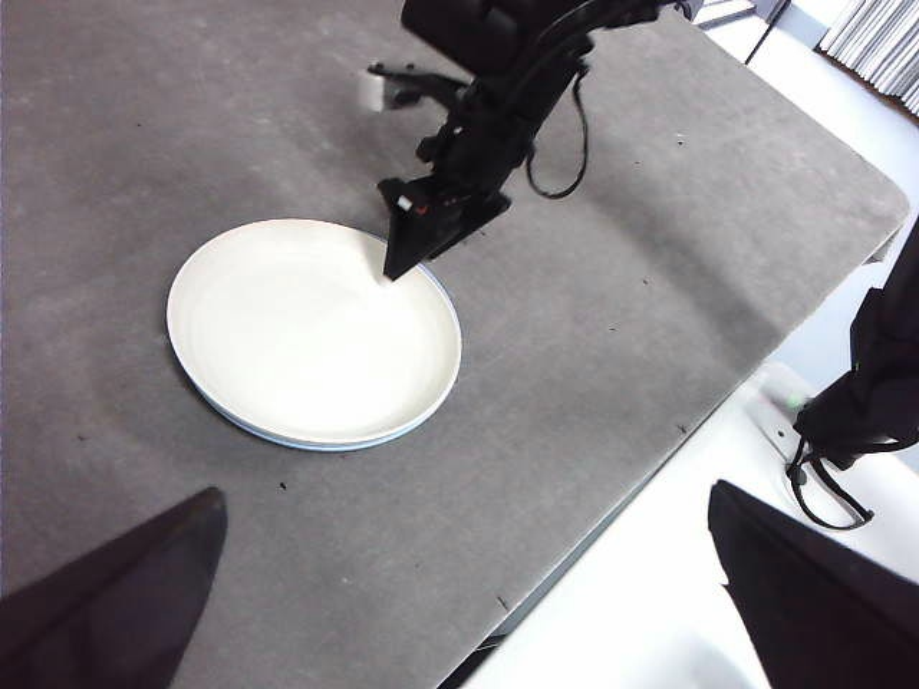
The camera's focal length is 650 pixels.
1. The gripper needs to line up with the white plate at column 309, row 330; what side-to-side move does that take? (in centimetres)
left: 12.1 cm
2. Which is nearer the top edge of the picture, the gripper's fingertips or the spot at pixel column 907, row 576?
the gripper's fingertips
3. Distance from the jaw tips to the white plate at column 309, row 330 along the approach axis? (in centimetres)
35.5 cm
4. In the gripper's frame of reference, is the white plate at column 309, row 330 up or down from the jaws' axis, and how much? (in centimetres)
down: 8.9 cm
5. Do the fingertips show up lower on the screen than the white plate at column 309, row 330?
yes
